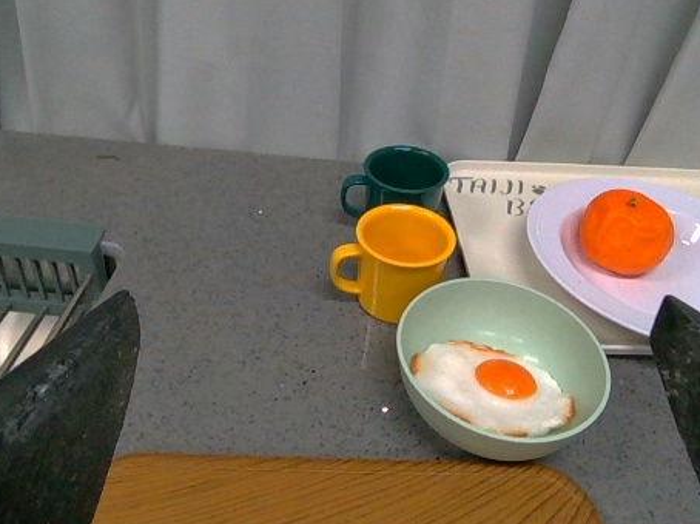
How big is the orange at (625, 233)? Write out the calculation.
Physical size: about 7.2 cm
Edges: (607, 270), (644, 195)
Size in pixels = sqrt((644 - 607)^2 + (270 - 195)^2) = 84 px
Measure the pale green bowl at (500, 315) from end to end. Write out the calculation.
Physical size: about 13.6 cm
Edges: (424, 292), (571, 439)
Size in pixels = sqrt((571 - 424)^2 + (439 - 292)^2) = 208 px
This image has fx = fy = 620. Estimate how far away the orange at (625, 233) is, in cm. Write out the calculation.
Depth = focal length * physical size / size in pixels = 620 * 7.2 / 84 = 53.1 cm
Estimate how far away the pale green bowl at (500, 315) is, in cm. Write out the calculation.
Depth = focal length * physical size / size in pixels = 620 * 13.6 / 208 = 40.5 cm
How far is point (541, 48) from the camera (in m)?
0.63
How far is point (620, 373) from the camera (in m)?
0.45
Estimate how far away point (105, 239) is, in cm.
56.3
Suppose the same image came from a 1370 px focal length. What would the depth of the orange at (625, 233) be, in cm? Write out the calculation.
Depth = focal length * physical size / size in pixels = 1370 * 7.2 / 84 = 117.4 cm
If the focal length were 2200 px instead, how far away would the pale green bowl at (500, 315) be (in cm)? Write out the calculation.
Depth = focal length * physical size / size in pixels = 2200 * 13.6 / 208 = 143.8 cm
